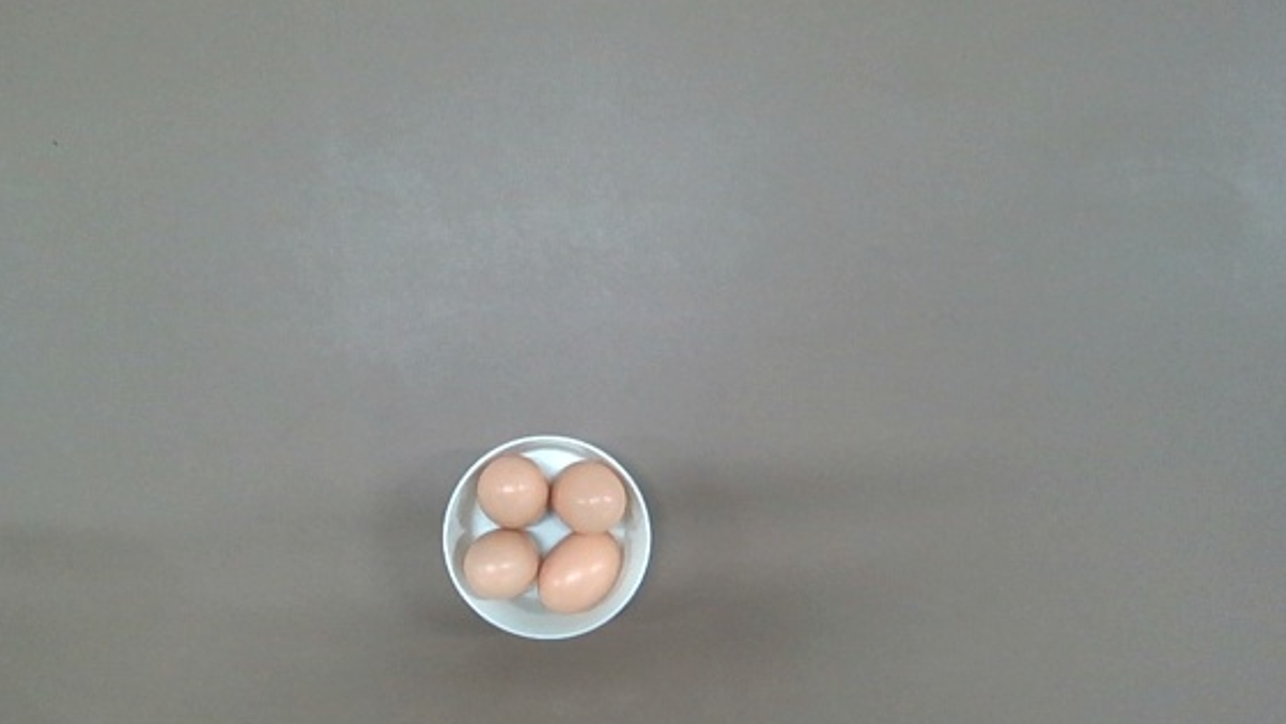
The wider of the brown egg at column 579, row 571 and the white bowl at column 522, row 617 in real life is the white bowl.
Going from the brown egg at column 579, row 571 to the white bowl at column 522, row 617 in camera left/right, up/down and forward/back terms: 3.3 cm left, 2.9 cm down and 1.3 cm forward.
